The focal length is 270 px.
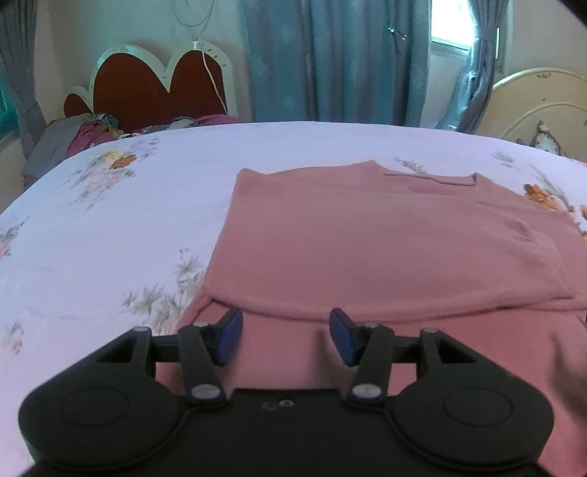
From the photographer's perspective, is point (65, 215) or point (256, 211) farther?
point (65, 215)

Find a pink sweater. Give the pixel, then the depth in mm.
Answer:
[385, 239], 254 mm

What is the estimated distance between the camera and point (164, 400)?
2.11 inches

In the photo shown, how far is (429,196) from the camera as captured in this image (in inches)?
11.92

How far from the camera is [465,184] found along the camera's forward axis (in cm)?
32.7

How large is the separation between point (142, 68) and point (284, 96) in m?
0.873

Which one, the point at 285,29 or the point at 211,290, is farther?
the point at 285,29

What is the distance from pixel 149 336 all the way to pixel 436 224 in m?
0.283

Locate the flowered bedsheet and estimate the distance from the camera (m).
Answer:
(110,228), 0.302 m

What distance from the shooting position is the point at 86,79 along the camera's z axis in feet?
3.923

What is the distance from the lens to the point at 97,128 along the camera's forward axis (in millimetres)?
1176

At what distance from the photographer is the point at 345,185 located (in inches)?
12.83

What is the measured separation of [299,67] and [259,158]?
96.9cm

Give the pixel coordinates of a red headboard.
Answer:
(158,88)

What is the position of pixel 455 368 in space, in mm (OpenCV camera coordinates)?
(48, 34, 63)

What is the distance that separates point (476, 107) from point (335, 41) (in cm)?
74.6

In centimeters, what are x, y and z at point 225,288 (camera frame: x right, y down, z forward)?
(-5.1, 3.2, 21.6)

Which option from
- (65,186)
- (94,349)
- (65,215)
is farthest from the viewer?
(65,186)

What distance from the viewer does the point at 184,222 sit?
0.299m

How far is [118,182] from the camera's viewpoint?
1.290 ft
